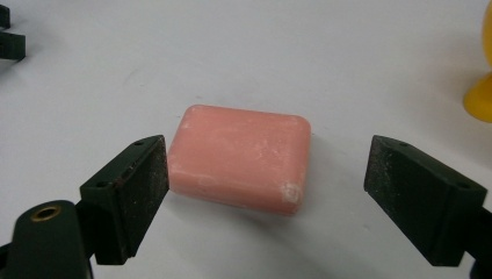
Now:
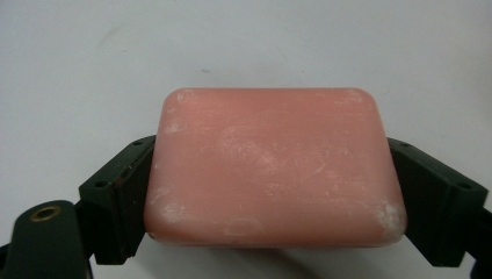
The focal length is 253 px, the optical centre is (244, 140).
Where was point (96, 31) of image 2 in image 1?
[122, 72]
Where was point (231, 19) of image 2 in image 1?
[220, 57]
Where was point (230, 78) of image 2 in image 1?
[217, 101]
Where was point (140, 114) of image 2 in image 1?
[151, 129]
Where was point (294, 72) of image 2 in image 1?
[264, 94]
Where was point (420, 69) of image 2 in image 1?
[362, 87]
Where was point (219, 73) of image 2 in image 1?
[209, 98]
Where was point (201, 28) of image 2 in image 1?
[197, 65]
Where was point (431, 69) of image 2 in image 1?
[370, 87]
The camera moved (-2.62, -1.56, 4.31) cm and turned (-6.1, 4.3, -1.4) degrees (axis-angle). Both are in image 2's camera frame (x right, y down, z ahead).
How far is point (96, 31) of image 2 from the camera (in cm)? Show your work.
Match in image 1: (122, 72)
Lens distortion: small
Corrected for the turn = (122, 72) rotated by (6.1, -4.3, 1.4) degrees = (95, 35)
Disparity in y = 35 − 31 = 4 px, too small to triangulate
Depth ≈ 16.3 cm
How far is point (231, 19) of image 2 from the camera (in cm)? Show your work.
Match in image 1: (220, 57)
Lens distortion: small
Corrected for the turn = (220, 57) rotated by (6.1, -4.3, 1.4) degrees = (202, 24)
Disparity in x = 202 − 231 = -29 px
Pixels from centre = 202 − 244 = -42 px
Depth = (focal length × move right − pixels from centre × move ahead) ÷ disparity = (253 × (-2.62) − (-42) × 4.31) ÷ (-29) = (-662.86 − (-181.02)) ÷ (-29) = -481.84 ÷ (-29) = 16.6 cm
